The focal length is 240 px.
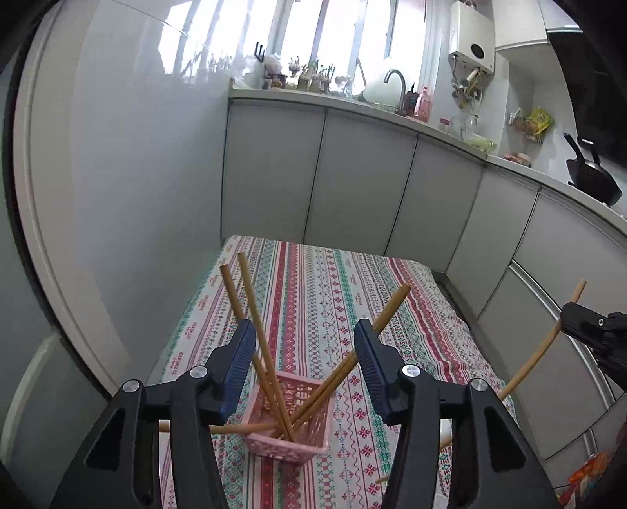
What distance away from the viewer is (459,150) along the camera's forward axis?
0.865 metres

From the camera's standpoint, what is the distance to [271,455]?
20.6 cm

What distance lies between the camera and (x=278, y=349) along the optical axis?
1.219 ft

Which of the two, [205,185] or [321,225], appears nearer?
[205,185]

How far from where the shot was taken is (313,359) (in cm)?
36.4

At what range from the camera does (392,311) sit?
0.192 m

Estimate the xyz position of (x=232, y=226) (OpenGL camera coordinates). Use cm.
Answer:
(-35.3, 18.0, -110.7)

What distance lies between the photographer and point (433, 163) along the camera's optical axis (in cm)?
91.2

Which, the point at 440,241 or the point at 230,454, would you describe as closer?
the point at 230,454

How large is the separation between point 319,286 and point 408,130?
2.651 ft

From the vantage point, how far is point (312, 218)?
42.32 inches

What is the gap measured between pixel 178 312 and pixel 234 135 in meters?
0.741

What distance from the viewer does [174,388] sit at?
6.5 cm

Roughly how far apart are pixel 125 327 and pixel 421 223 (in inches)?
48.01

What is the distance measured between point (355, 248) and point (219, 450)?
1043mm

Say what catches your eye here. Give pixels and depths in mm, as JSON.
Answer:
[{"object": "patterned table", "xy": [313, 281], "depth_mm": 548}]

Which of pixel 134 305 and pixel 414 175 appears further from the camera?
pixel 414 175

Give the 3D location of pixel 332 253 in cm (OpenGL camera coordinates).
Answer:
(7.2, 3.2, -67.6)
